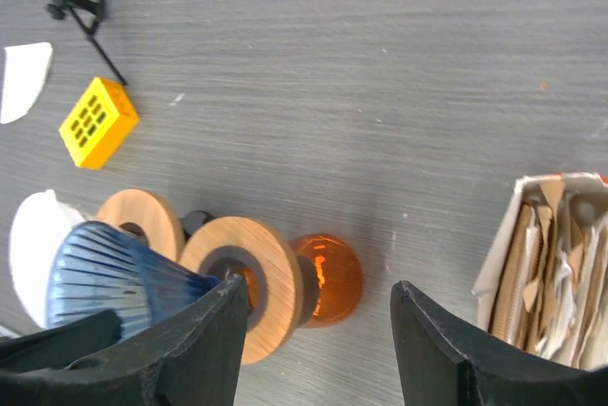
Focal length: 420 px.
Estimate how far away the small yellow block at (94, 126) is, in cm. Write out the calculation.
Real size ~ 10.7 cm
Edges: (71, 155), (124, 90)
Apparent size = sqrt((124 - 71)**2 + (155 - 90)**2) = 84 px
Depth = focal length * real size / apparent size = 420 * 10.7 / 84 = 53.5 cm
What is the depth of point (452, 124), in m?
0.35
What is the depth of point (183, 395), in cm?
8.1
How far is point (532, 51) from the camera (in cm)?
32.5
